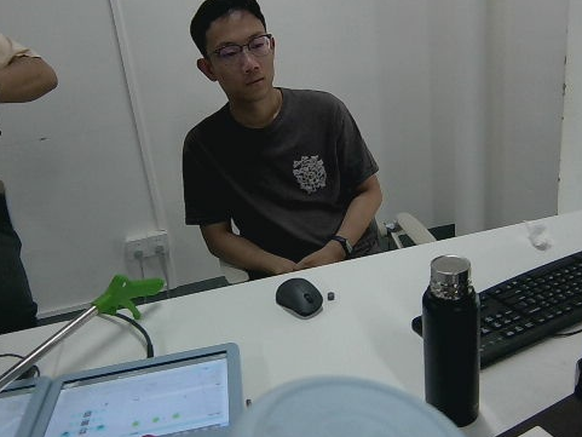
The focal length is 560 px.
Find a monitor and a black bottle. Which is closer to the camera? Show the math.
Monitor: at (179, 398), depth ≈ 81.3 cm
Black bottle: at (450, 304), depth ≈ 68.0 cm
Compare the depths: 68.0 < 81.3
Closer to the camera: black bottle
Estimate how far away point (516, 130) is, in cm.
205.7
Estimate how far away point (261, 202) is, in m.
1.45
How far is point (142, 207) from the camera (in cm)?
232.0
